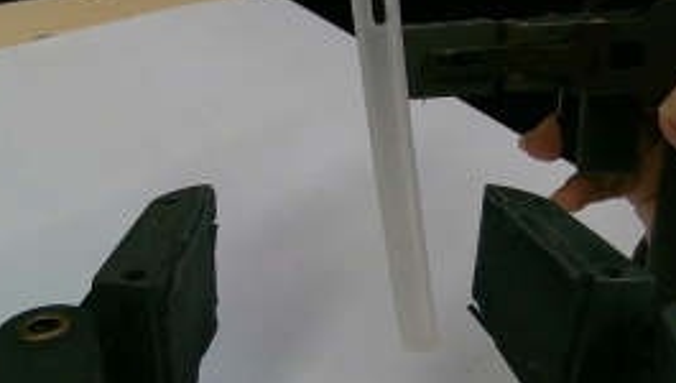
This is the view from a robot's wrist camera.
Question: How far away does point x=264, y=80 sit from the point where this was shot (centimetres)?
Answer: I'd estimate 46.1 cm.

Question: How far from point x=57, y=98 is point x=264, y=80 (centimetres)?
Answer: 16.0 cm or so.

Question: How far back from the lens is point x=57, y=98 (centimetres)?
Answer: Point x=57, y=98 sits about 36.8 cm away.

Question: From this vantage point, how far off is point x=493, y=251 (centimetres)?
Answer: 10.3 cm or so.

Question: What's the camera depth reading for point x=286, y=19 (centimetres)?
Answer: Point x=286, y=19 sits about 56.4 cm away.

